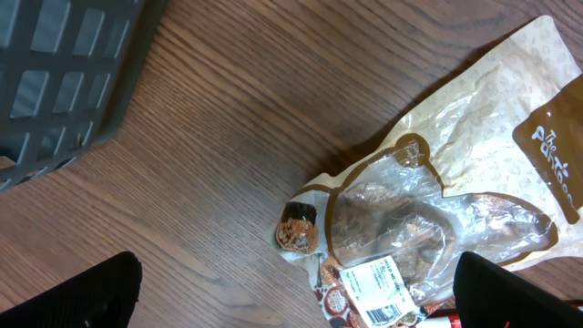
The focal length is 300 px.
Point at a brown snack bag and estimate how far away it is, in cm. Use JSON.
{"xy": [466, 185], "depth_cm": 18.4}
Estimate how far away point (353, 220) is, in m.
0.200
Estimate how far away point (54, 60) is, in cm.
14.6
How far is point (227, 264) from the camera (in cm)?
26.1
